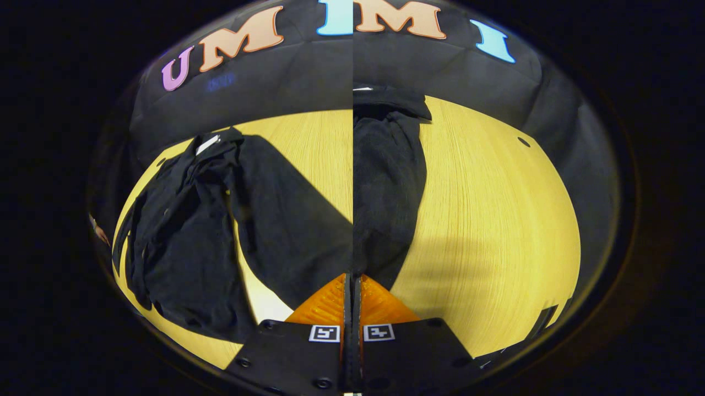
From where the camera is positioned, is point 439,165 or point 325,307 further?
point 439,165

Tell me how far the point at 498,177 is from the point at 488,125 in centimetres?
30.9

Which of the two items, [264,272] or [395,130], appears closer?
[264,272]

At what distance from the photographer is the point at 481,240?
7.78 inches

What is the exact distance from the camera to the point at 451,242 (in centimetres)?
19.7

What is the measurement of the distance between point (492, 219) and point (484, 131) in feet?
1.10

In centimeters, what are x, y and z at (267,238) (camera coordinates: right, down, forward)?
(-8.9, 2.9, 18.1)

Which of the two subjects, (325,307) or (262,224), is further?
(262,224)

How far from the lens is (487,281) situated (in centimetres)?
16.8

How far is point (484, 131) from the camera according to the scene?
0.34 metres

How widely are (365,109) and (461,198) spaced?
0.783ft

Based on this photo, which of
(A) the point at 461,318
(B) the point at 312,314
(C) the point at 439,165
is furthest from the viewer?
(C) the point at 439,165

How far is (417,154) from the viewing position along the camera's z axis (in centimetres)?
24.4

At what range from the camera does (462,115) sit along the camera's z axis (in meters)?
0.39

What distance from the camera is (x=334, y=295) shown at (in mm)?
102

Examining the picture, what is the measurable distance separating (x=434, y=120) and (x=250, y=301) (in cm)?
51.7

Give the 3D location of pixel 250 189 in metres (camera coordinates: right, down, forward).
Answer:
(-0.128, -0.038, 0.206)

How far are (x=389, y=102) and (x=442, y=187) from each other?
8.43 inches

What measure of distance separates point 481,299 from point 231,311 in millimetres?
295

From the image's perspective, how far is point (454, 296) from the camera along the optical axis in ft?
0.54

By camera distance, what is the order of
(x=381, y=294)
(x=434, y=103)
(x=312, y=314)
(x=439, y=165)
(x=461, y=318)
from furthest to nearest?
(x=434, y=103) → (x=439, y=165) → (x=461, y=318) → (x=381, y=294) → (x=312, y=314)

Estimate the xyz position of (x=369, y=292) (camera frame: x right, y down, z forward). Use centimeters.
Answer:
(1.2, 5.5, 10.4)

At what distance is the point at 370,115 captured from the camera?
28.6 centimetres
